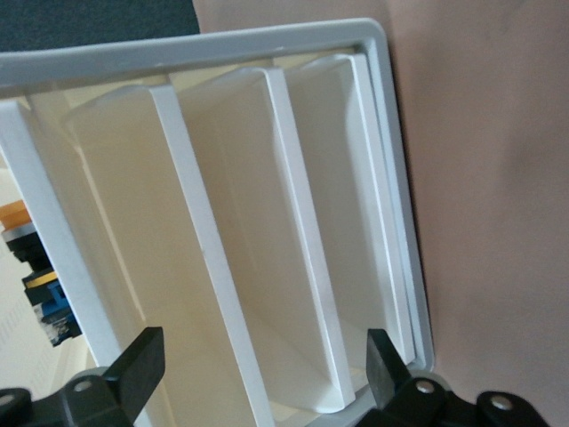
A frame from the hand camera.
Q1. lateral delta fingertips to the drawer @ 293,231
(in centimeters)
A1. 1.5 cm right

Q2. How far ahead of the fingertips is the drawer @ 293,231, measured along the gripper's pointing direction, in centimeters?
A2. 8.3 cm

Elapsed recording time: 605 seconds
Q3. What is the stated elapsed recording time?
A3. The stated elapsed recording time is 605 seconds.

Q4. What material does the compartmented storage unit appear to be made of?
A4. Smooth, moulded plastic

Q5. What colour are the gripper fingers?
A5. The gripper fingers are black.

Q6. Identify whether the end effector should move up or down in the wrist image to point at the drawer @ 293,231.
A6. up

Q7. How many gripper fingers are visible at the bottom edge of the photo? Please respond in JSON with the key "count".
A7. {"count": 2}

